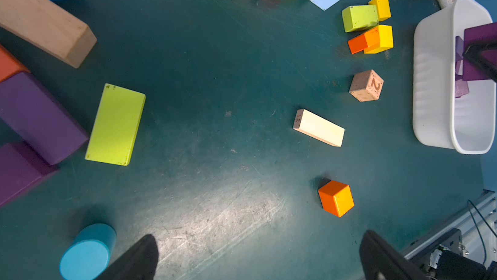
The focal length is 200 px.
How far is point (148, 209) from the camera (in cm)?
19.2
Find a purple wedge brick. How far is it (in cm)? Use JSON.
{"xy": [19, 99], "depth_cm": 14.5}
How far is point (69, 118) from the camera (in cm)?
15.8
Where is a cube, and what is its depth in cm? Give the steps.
Location: (335, 195)
Edge pixels: (321, 203), (351, 194)
Span in the image = sqrt((351 - 321)^2 + (203 - 194)^2) = 31 px
Actual span: about 3.9 cm
Depth = focal length * actual span / span in the image = 200 * 3.9 / 31 = 25.2 cm
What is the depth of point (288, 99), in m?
0.260
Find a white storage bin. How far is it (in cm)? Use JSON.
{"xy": [451, 118], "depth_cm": 31.5}
